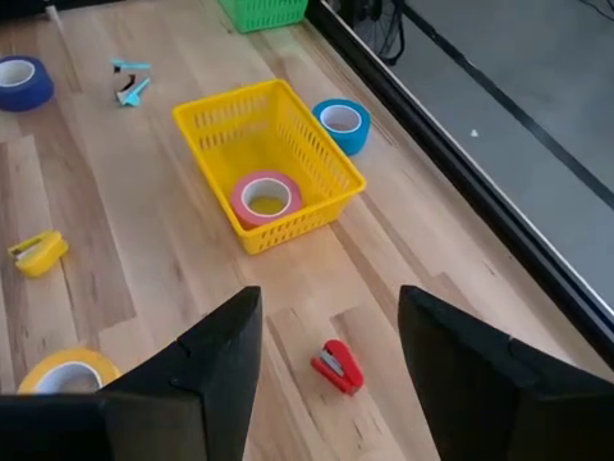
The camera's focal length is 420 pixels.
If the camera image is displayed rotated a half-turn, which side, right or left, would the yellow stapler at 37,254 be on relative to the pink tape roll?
Right.
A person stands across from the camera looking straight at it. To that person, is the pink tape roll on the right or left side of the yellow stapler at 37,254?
Left.
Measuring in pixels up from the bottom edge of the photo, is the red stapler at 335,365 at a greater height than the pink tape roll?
No.
